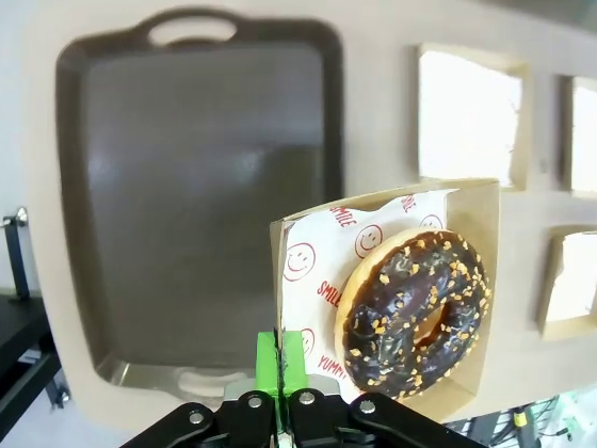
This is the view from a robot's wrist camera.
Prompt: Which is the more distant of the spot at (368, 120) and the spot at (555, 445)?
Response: spot at (555, 445)

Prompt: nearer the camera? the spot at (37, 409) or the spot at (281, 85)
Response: spot at (281, 85)

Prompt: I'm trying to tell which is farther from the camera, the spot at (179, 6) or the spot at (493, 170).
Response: spot at (493, 170)

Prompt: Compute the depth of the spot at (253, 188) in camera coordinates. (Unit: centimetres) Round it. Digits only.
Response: 38

